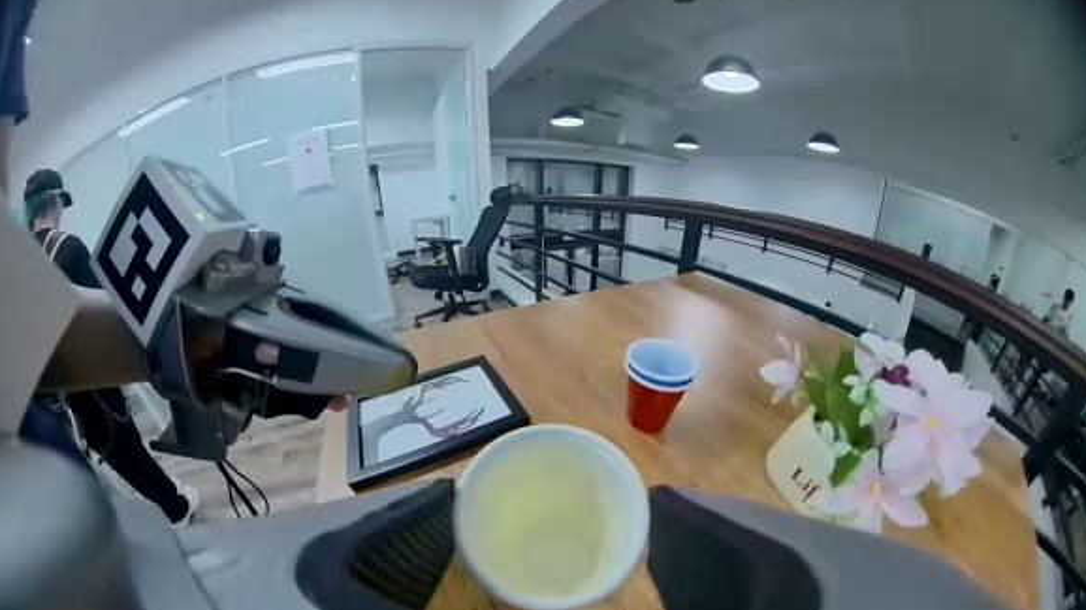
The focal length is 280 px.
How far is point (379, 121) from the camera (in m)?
3.330
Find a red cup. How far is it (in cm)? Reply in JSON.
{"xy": [655, 385], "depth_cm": 26.8}
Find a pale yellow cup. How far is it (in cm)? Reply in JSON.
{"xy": [552, 520], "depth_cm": 9.8}
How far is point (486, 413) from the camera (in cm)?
33.4
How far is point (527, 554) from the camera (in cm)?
9.0
